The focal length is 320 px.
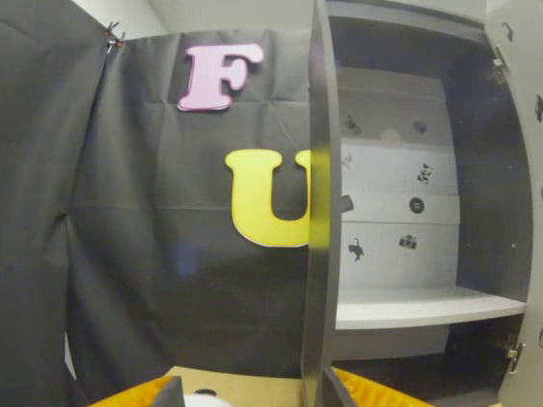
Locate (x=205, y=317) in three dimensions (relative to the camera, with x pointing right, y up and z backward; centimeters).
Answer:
(-20.1, -39.6, -87.8)

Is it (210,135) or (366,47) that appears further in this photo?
(210,135)

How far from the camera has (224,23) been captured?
2.37m

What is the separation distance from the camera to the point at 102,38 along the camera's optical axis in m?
1.04

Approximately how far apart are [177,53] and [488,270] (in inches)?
50.69

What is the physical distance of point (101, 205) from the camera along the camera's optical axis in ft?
3.00

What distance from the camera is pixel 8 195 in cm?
63.2

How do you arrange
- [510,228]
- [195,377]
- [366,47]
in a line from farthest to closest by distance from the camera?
1. [195,377]
2. [366,47]
3. [510,228]

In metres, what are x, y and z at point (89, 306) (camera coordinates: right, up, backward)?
(-0.612, -0.390, -0.865)

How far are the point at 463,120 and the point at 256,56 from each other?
2.529 ft

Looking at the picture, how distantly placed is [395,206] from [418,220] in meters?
0.07

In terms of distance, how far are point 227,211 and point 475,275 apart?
711mm

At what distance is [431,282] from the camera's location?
68.6 centimetres

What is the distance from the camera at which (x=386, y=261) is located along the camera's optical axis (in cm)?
70.3

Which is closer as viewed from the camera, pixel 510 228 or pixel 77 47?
pixel 510 228

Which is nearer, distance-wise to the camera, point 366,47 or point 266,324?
point 366,47

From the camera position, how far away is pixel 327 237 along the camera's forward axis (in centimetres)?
42.9

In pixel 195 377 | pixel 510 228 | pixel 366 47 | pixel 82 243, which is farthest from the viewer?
pixel 82 243

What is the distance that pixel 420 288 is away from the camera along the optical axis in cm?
65.8

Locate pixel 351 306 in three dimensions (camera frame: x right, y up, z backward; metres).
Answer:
(0.138, -0.196, -0.488)

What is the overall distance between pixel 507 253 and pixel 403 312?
0.28 meters

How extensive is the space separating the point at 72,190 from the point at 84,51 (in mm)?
646

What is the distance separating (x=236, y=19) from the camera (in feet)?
7.56
